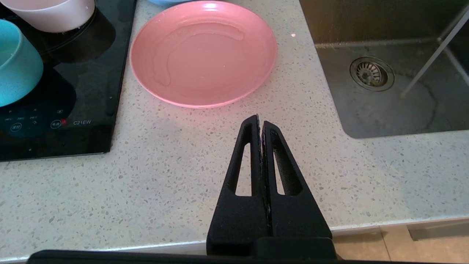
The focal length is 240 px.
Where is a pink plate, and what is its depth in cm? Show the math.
Position in the image: (204, 48)
Opposite edges: (130, 54), (276, 54)
Size in pixels = 276 - 130 = 146 px
True size ≈ 20.5 cm
Depth = focal length * true size / size in pixels = 240 * 20.5 / 146 = 33.7 cm
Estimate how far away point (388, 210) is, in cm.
25.8
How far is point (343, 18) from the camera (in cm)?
63.8
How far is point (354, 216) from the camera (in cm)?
25.6
